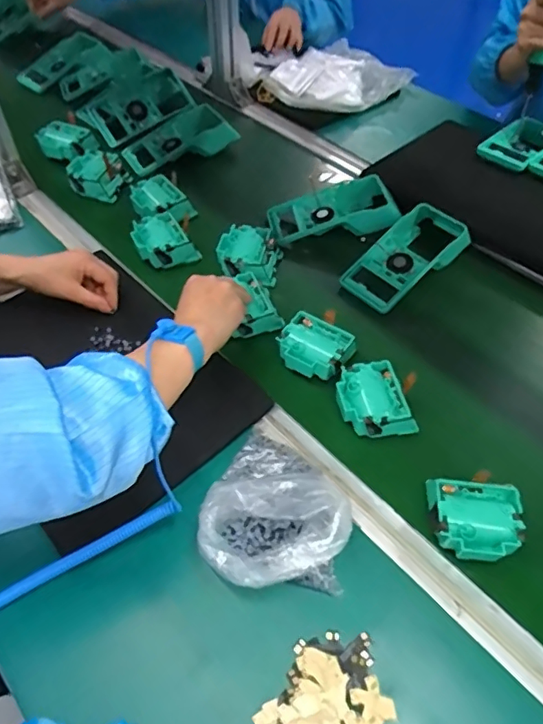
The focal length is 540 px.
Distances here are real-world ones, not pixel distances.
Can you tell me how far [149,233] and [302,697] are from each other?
0.583m

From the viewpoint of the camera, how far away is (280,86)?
1049mm

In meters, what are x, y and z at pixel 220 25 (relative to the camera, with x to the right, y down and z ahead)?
(-0.094, -0.621, 0.990)

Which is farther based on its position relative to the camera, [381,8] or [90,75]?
[381,8]

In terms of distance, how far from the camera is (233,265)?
2.317 feet

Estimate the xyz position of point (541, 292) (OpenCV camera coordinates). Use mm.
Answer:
(360, -93, 713)

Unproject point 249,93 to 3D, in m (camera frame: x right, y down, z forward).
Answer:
(-0.043, -0.537, 1.074)

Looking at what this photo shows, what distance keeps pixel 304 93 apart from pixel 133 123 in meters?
0.333

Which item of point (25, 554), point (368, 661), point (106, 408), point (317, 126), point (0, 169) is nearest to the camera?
point (106, 408)

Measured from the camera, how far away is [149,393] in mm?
408

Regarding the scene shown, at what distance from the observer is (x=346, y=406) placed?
0.561 metres

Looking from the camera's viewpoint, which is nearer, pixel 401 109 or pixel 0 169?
pixel 0 169

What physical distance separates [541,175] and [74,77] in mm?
939

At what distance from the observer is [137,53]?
3.739 feet

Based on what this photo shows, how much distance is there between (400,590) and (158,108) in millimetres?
971

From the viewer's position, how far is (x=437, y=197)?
0.884 m

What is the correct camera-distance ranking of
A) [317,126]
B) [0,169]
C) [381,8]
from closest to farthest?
1. [0,169]
2. [317,126]
3. [381,8]

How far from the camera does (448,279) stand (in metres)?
0.726

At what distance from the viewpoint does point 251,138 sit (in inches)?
44.06

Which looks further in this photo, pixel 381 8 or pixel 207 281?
pixel 381 8

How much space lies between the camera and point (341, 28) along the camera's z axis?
137.7cm

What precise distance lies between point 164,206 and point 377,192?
32.2 cm

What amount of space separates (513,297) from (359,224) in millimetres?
233
